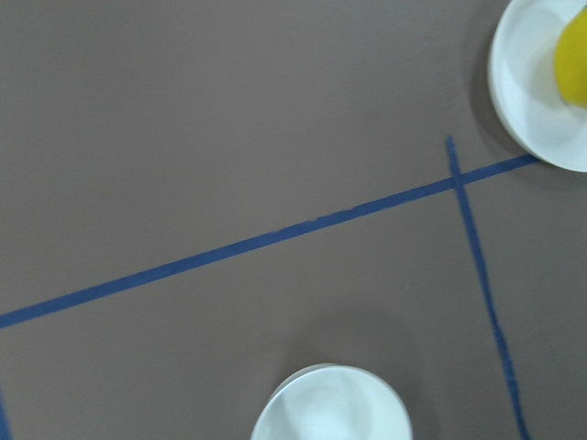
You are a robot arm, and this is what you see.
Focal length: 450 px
Prompt: How far off is point 566,189 from whoever took this picture in millimetres?
Response: about 403 mm

Prompt: what is distance between point 263,333 and point 566,189
(Unit: millimetres)
Response: about 294 mm

Prompt: Please tell me the depth of point 141,105 as seen from the camera. (Unit: millimetres)
Response: about 344 mm

Prompt: At what distance from the camera does point 282,265 appear in millimetres?
Response: about 358 mm

Prompt: depth of point 557,270
(Unit: millimetres)
Response: about 401 mm

Prompt: how far away is point 263,333 from the camera in this shot
(Unit: millimetres)
Response: about 353 mm

Prompt: Straight-line distance, point 141,105 to point 557,270 in millimetres?
Response: about 377 mm

Prompt: Is the separation between point 543,263 and the camera under 200 mm? Write 1 for yes and 0 for no.
Response: 0

